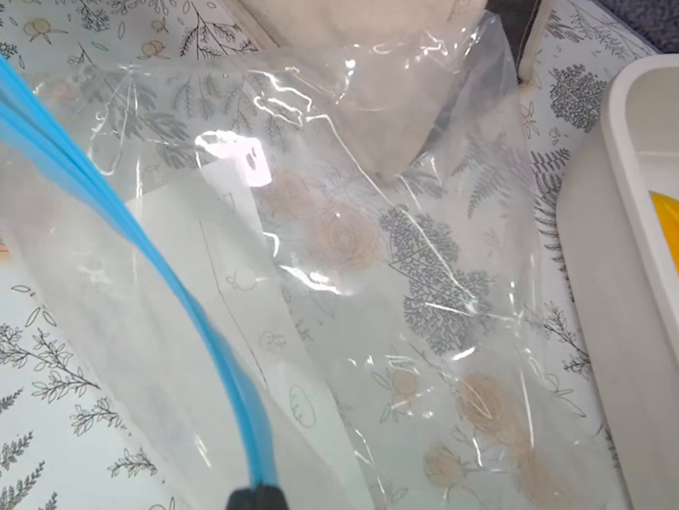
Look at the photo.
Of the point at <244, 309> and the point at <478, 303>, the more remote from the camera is the point at <478, 303>.
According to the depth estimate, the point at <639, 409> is 27.1cm from the camera.
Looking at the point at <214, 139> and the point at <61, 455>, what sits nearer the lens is the point at <61, 455>.
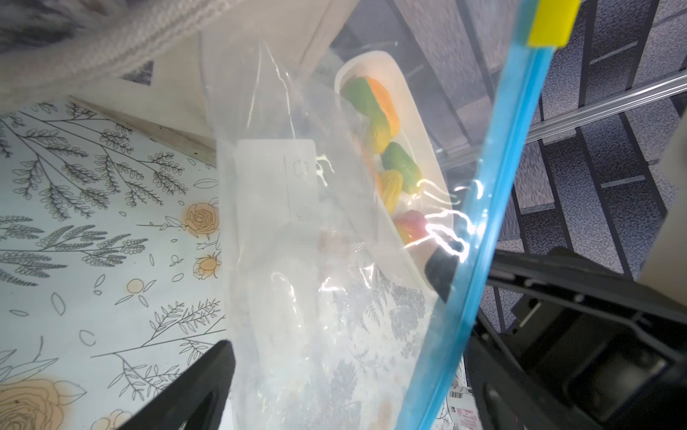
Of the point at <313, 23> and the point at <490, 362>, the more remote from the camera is the point at <313, 23>.
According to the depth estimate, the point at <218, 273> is 21.6cm from the camera.
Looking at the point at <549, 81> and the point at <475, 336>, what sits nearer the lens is the point at <475, 336>.
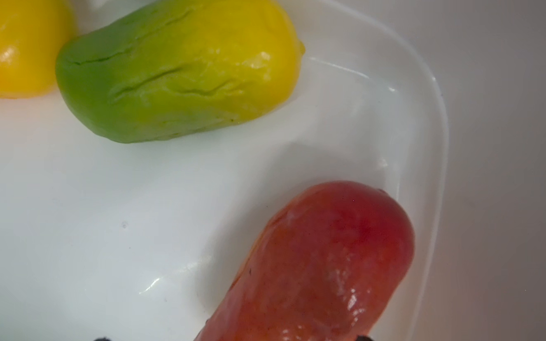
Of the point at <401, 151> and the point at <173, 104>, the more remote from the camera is the point at <401, 151>.
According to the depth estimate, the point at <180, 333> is 15.3cm from the camera.
